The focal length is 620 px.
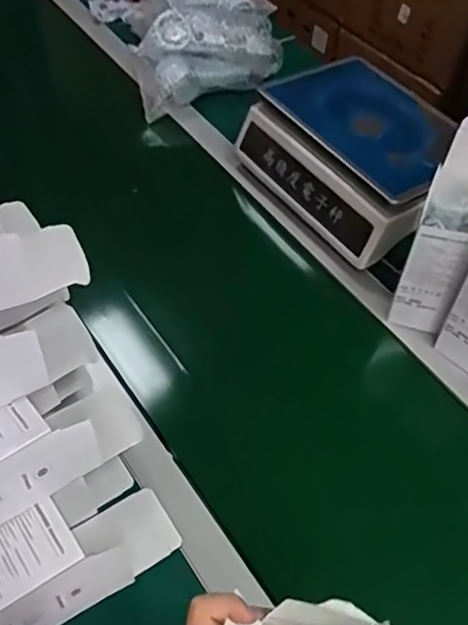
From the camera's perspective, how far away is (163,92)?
0.969 m

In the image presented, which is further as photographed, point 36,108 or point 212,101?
point 36,108

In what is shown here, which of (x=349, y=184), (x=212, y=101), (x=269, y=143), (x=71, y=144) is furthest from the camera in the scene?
(x=71, y=144)

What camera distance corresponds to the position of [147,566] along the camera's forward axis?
55.7 cm

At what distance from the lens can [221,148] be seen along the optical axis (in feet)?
3.161

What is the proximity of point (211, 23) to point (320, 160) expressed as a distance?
0.336 m

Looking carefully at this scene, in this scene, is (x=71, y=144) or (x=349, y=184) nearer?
(x=349, y=184)

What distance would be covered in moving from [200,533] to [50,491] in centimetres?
17.3

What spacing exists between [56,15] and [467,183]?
99.9 centimetres

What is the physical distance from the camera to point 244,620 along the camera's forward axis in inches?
14.09

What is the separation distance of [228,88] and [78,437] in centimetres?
73.5

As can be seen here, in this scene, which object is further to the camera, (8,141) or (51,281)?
(8,141)

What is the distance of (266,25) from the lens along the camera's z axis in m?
1.018

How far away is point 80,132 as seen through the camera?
57.17 inches

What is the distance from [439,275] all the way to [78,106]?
3.340 ft

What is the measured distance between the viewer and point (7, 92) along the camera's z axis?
53.00 inches

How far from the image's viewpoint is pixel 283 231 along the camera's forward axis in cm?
94.6

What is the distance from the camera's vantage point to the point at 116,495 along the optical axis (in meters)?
0.595

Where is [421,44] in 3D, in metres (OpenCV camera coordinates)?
(0.460, -0.654, 1.512)

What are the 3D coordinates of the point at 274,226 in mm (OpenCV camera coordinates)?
(62, -132, 952)

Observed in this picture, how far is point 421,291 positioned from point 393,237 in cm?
9.0

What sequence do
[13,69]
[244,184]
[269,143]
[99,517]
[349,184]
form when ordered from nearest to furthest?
1. [99,517]
2. [349,184]
3. [269,143]
4. [244,184]
5. [13,69]

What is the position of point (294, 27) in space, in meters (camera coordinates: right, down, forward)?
(0.181, -0.842, 1.845)
